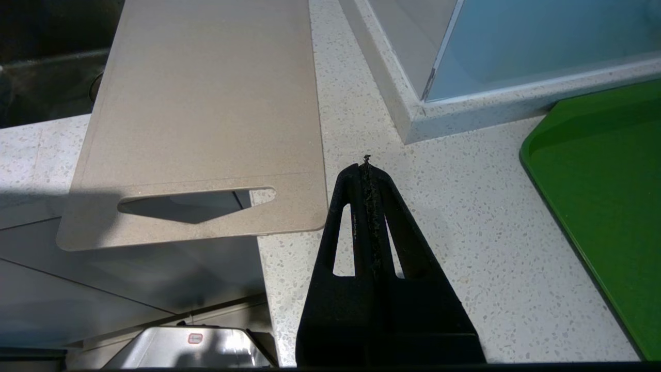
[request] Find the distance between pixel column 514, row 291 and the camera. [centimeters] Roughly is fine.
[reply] 30 cm
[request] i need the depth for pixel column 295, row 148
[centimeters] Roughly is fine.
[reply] 36 cm
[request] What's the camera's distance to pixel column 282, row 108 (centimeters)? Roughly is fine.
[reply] 38 cm
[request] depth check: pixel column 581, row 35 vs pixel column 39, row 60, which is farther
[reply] Pixel column 39, row 60
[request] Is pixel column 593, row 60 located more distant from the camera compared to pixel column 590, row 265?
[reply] Yes
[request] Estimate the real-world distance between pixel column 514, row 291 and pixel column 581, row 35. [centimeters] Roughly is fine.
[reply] 25 cm
